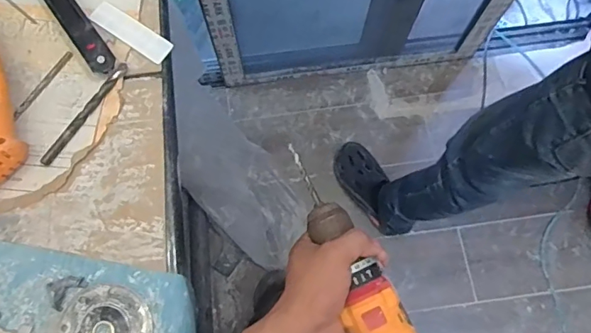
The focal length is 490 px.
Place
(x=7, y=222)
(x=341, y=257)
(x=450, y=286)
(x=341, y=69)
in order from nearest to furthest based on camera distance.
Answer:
(x=341, y=257)
(x=7, y=222)
(x=450, y=286)
(x=341, y=69)

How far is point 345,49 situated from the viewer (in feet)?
4.803

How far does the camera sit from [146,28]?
1.692ft

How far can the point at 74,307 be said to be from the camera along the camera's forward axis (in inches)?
17.30

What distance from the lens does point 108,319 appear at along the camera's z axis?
0.441 metres

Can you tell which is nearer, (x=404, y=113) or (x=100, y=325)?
(x=100, y=325)

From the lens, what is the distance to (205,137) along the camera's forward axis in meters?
1.212

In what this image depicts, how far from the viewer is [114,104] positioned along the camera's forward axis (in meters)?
0.496

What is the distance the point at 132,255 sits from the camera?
46.1 centimetres

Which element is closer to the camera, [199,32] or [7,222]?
[7,222]

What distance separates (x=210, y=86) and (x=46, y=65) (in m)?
0.974

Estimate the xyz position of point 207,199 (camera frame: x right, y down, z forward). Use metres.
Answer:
(-0.233, 0.084, 1.265)

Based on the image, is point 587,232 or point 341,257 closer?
point 341,257

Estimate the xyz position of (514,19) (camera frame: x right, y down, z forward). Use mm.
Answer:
(737, -500, 1674)

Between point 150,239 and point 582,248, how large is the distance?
1268 mm

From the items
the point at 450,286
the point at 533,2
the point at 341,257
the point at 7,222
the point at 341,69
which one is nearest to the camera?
the point at 341,257

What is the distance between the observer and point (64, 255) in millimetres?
458

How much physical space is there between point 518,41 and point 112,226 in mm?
1454

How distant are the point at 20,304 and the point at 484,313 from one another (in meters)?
1.155

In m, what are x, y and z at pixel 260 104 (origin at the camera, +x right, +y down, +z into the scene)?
(-0.110, -0.189, 1.448)

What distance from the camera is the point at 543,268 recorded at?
52.60 inches

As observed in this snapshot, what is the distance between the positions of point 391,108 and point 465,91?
223 mm

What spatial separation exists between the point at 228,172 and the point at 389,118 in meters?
0.510
